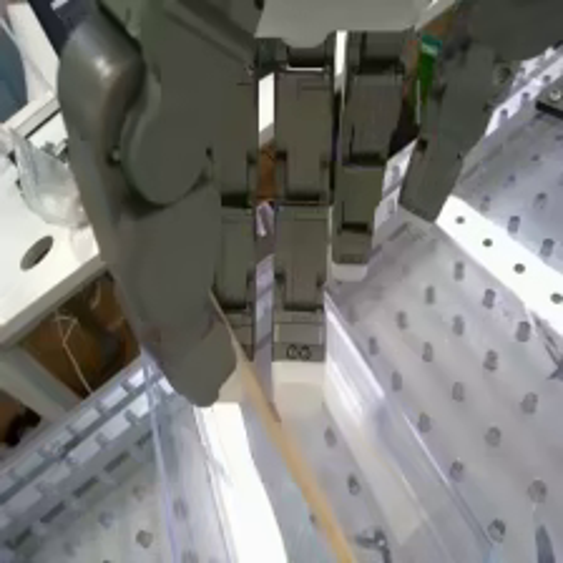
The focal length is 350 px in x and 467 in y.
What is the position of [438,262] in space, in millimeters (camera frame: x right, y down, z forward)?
(119, -10, 266)

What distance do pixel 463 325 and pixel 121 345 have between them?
1412mm

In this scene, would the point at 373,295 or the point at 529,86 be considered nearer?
the point at 373,295

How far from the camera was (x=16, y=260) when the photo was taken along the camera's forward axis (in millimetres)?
569

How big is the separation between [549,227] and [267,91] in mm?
499

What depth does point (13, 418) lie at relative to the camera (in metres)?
1.26

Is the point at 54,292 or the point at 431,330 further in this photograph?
the point at 54,292

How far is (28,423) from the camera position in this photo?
121.0 cm

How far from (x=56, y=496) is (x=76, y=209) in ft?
1.24

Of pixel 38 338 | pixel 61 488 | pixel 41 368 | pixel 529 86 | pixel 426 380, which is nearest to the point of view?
pixel 426 380

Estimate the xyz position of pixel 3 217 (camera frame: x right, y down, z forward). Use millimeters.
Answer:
(-557, -94, 676)

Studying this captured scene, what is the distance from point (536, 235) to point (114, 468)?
0.34 m

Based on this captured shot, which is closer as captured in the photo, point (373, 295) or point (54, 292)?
point (373, 295)

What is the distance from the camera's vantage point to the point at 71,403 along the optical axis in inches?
27.69

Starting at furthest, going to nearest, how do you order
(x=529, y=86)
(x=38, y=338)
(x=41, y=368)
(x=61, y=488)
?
(x=38, y=338), (x=41, y=368), (x=529, y=86), (x=61, y=488)

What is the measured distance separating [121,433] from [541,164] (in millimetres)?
374

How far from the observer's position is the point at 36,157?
1.600ft

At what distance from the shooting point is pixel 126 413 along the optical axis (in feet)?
0.91

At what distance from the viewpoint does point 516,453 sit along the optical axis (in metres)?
0.19

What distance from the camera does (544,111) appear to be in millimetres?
301

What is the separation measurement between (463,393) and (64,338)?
1.61m

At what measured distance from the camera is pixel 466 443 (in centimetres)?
19.9

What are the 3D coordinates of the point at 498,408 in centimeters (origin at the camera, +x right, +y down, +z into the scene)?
(12.7, 5.7, 20.3)
